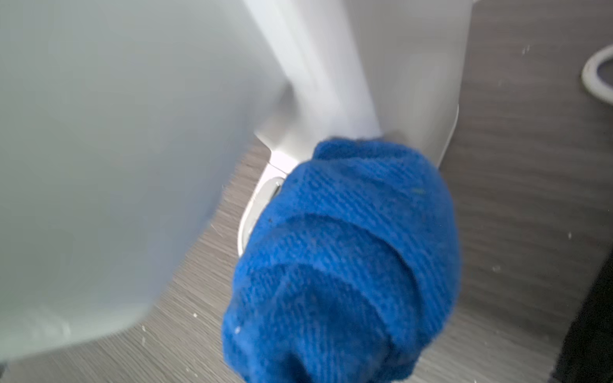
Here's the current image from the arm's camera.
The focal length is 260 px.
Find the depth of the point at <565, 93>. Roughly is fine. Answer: 169mm.
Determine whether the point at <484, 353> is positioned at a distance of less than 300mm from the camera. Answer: Yes
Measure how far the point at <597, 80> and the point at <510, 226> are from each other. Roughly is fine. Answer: Somewhere around 99mm.
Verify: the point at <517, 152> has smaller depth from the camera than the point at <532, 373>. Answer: No
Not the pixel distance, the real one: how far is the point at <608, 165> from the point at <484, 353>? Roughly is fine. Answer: About 125mm.
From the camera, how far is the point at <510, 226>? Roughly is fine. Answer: Estimated at 163mm.
